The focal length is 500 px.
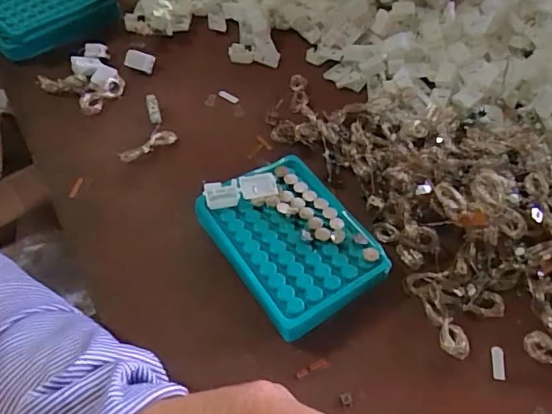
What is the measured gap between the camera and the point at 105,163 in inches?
18.57

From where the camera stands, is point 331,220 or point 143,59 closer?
point 331,220

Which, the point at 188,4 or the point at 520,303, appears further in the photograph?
the point at 188,4

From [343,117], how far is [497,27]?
0.21 metres

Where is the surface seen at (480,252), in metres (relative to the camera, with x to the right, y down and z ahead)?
(0.161, 0.036, 0.385)

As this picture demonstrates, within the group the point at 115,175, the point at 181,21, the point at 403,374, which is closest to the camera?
the point at 403,374

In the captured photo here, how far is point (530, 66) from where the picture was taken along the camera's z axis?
51.2 centimetres

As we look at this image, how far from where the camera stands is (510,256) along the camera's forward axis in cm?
37.6

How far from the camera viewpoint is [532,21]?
0.52 m

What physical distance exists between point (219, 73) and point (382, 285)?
30.7 cm

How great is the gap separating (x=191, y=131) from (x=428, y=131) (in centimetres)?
23.0

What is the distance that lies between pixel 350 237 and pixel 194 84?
27.0cm

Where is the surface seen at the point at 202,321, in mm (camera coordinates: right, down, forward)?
(-53, 84, 380)

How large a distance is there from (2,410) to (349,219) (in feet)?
0.80

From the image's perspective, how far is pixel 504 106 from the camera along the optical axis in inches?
19.49

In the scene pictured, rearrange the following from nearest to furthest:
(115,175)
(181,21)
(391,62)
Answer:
(115,175) → (391,62) → (181,21)

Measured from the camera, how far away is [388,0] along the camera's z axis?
57.5 cm

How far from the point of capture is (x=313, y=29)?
57.9 centimetres

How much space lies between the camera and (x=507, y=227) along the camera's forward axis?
364 mm

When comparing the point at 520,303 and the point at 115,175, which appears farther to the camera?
the point at 115,175

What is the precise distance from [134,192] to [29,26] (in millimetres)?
263

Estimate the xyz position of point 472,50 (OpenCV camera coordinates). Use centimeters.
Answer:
(21.6, -17.2, 53.3)

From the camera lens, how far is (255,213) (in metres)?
0.39
